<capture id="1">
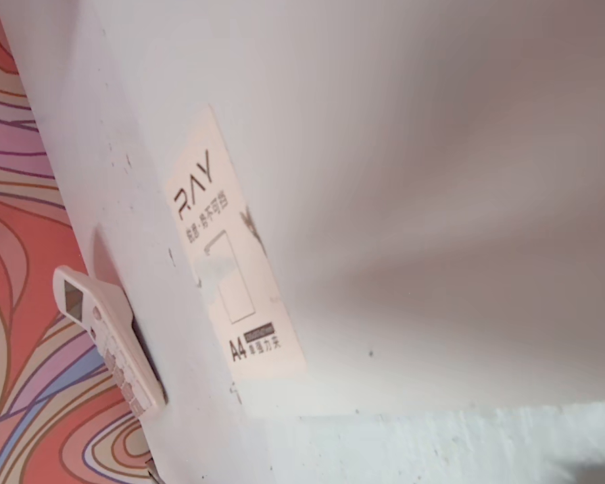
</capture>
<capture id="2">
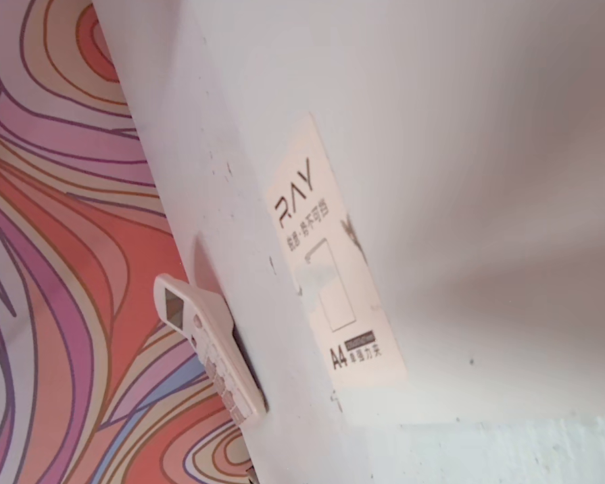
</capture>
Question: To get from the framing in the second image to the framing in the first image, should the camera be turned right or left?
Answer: right

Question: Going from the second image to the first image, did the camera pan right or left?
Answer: right

